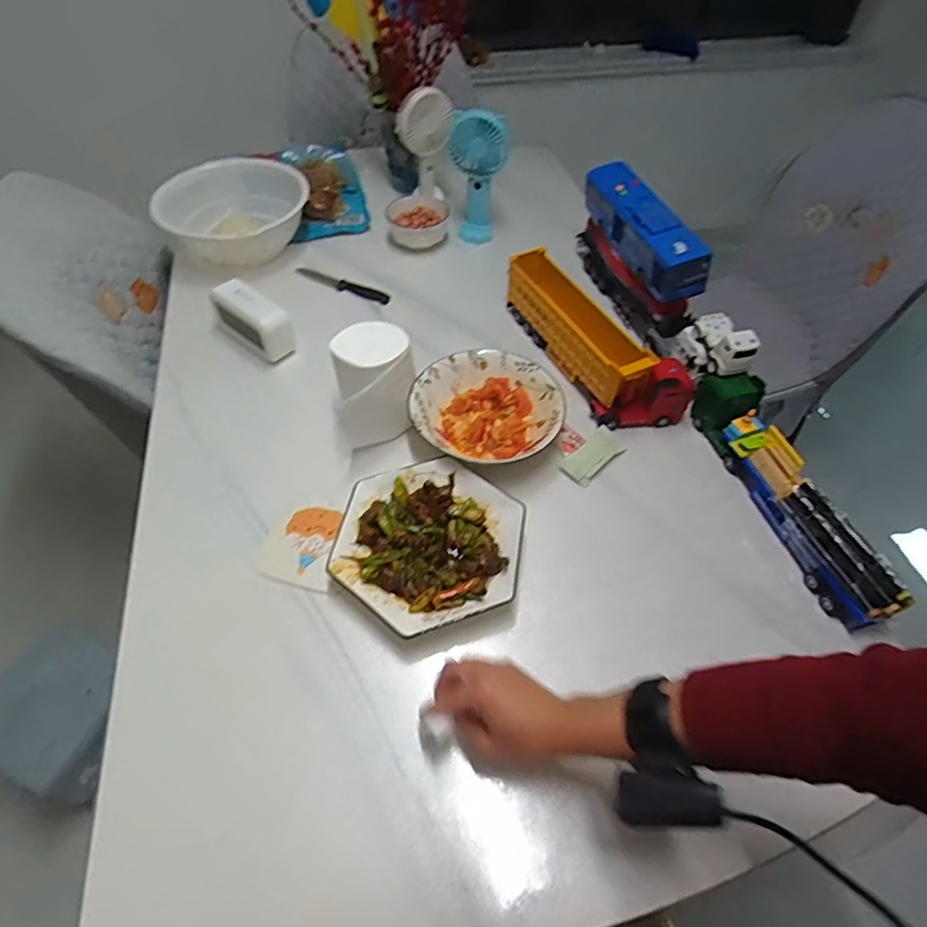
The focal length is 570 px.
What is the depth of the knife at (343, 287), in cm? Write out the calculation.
Opposite edges: (295, 270), (390, 301)
Real span across the view ≈ 16.5 cm
Span in pixels = √((390 − 295)² + (301 − 270)²) = 100 px
Distance from the camera = focal length × real span ÷ span in pixels = 570 × 16.5 ÷ 100 = 94.0 cm
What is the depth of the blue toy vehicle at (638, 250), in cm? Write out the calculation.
Opposite edges: (586, 174), (702, 293)
Real span across the view ≈ 25.3 cm
Span in pixels = √((702 − 586)² + (293 − 174)²) = 166 px
Distance from the camera = focal length × real span ÷ span in pixels = 570 × 25.3 ÷ 166 = 86.9 cm
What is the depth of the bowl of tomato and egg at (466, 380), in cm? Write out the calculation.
Opposite edges: (408, 406), (566, 406)
Real span across the view ≈ 20.6 cm
Span in pixels = 566 − 408 = 158 px
Distance from the camera = focal length × real span ÷ span in pixels = 570 × 20.6 ÷ 158 = 74.3 cm
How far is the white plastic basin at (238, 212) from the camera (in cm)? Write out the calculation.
Opposite edges: (148, 206), (305, 206)
Real span across the view ≈ 26.6 cm
Span in pixels = 305 − 148 = 157 px
Distance from the camera = focal length × real span ÷ span in pixels = 570 × 26.6 ÷ 157 = 96.6 cm
